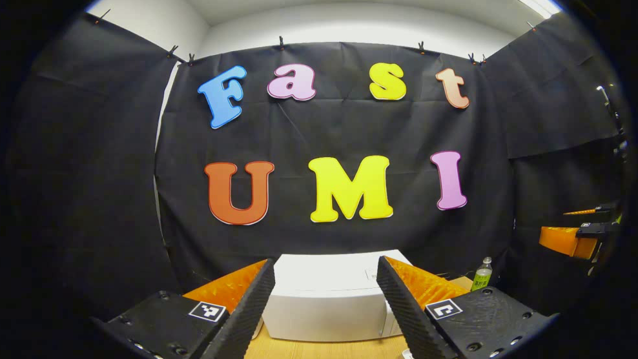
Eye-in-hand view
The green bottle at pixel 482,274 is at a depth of 43.5 centimeters.
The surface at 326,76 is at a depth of 86.4 centimeters.
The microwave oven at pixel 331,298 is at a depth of 37.5 centimeters.
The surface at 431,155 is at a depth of 80.0 centimeters.
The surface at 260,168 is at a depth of 81.3 centimeters.
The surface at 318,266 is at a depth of 53.6 centimeters.
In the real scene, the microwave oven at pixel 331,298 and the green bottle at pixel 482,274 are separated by 49.3 centimeters, point to point.
